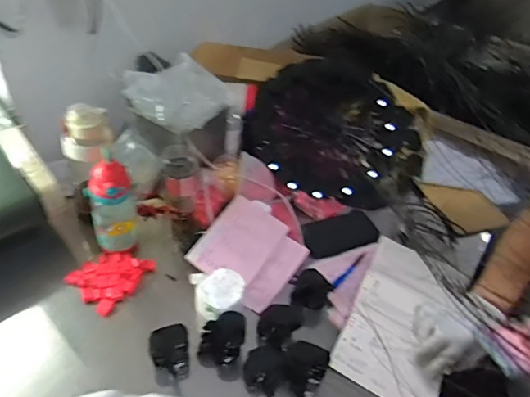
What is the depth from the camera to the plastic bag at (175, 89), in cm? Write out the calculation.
Edge pixels: (132, 110), (224, 82)
Physical size across the view ≈ 19.3 cm
Size in pixels = √((224 − 132)² + (110 − 82)²) = 96 px
Focal length ≈ 470 px
Depth = focal length × physical size / size in pixels = 470 × 19.3 / 96 = 94.5 cm
